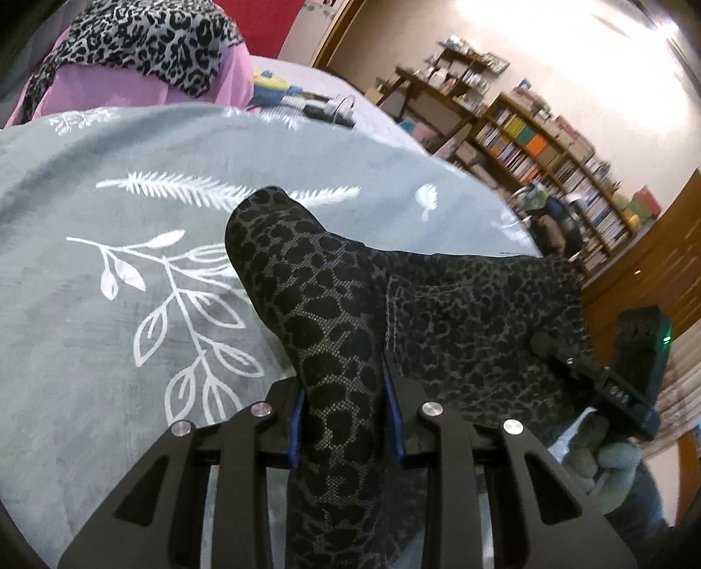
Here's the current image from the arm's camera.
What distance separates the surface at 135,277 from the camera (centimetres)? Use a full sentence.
In camera coordinates, the surface at 135,277 has a depth of 15.8 cm.
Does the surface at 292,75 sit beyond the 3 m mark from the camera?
no
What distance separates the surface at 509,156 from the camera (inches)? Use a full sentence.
The range from the camera to the surface at 509,156 is 71.3 in.
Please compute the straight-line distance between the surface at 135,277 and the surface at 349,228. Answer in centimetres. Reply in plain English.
Straight-line distance, the surface at 135,277 to the surface at 349,228: 22.3 cm.
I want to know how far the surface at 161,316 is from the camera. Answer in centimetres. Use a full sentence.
From the lens, the surface at 161,316 is about 15.6 cm away.
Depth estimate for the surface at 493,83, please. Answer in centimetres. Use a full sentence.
The surface at 493,83 is at a depth of 181.6 cm.
